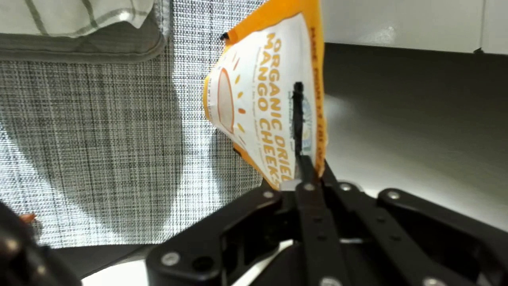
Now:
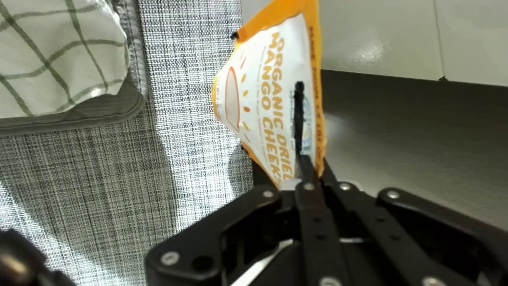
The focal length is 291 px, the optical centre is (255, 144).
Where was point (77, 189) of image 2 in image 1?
[79, 132]
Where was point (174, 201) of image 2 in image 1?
[181, 157]
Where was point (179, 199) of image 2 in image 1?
[186, 156]
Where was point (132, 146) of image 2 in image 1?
[144, 92]
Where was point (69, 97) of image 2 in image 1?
[92, 18]
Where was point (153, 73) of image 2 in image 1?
[176, 14]
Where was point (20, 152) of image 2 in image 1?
[20, 82]
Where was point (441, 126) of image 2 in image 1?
[455, 108]
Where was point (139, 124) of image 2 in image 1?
[155, 68]
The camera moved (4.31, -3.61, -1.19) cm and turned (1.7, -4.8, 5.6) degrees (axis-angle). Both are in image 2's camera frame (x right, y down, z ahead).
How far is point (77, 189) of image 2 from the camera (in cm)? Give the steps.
Match in image 1: (79, 132)
Lens distortion: small
With the camera's turn undone = (79, 132) rotated by (-1.7, 4.8, -5.6) degrees = (111, 156)
Disparity in x = 111 - 77 = 34 px
Pixels from centre = 111 - 255 = -144 px
Depth = (focal length * move right - pixels from centre * move ahead) / disparity = (291 * 4.31 - (-144) * (-1.19)) / 34 = (1254.21 - 171.36) / 34 = 1082.85 / 34 = 31.8 cm
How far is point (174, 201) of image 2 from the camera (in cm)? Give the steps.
Match in image 1: (181, 157)
Lens distortion: small
With the camera's turn undone = (181, 157) rotated by (-1.7, 4.8, -5.6) degrees = (208, 171)
Disparity in x = 208 - 174 = 34 px
Pixels from centre = 208 - 255 = -47 px
Depth = (focal length * move right - pixels from centre * move ahead) / disparity = (291 * 4.31 - (-47) * (-1.19)) / 34 = (1254.21 - 55.93) / 34 = 1198.28 / 34 = 35.2 cm
